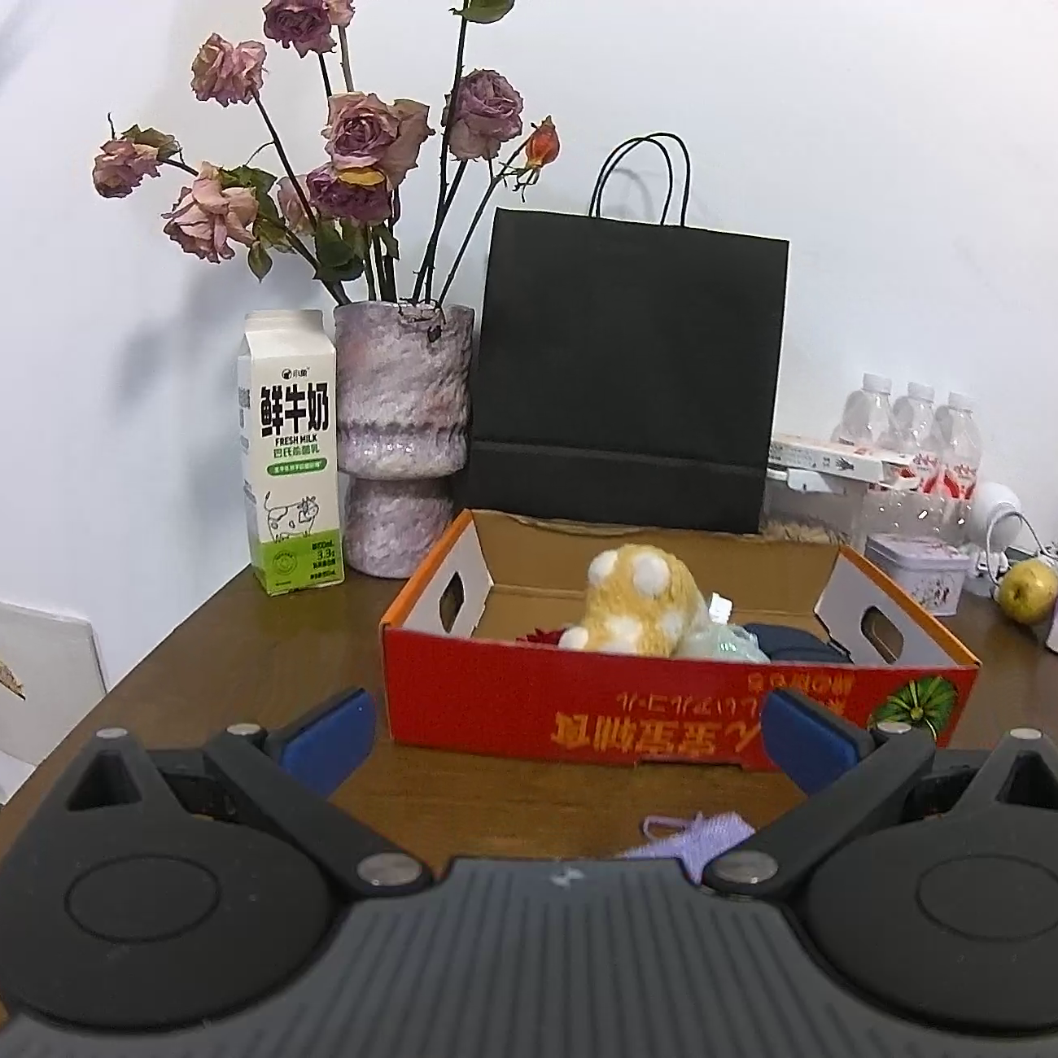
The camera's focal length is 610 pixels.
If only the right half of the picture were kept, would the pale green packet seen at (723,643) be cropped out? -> No.
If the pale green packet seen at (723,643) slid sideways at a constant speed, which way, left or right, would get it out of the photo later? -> Left.
